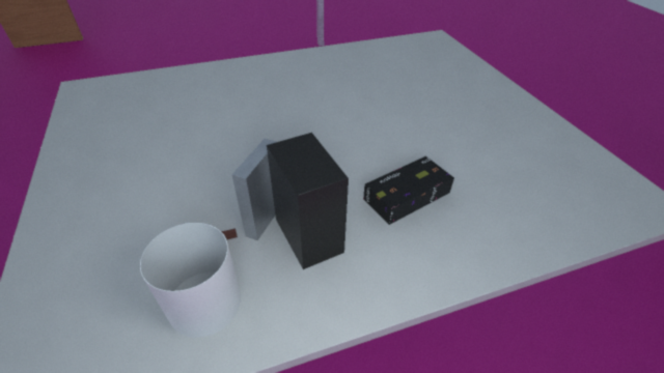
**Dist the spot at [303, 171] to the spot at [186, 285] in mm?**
about 312 millimetres

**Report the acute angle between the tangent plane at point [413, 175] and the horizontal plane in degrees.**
about 0°

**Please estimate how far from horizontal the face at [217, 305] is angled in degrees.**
about 89°

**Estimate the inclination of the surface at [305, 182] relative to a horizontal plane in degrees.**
about 0°

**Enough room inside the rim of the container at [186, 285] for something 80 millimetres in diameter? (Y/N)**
Y

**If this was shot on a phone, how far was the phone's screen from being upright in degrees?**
about 44°

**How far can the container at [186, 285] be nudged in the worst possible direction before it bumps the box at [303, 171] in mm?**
about 122 millimetres

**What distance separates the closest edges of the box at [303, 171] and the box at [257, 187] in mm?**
about 7 millimetres

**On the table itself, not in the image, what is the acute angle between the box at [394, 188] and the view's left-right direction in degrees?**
about 33°

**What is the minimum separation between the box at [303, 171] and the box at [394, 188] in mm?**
about 111 millimetres

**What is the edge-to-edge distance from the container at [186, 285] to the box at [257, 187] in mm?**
about 96 millimetres

